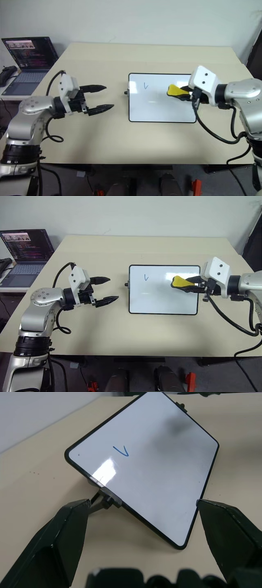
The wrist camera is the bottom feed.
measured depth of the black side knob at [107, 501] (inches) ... 7.6
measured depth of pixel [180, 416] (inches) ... 13.5
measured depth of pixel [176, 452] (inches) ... 11.4
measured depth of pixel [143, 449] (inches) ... 10.0
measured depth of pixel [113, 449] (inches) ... 9.0
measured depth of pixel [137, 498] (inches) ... 8.5
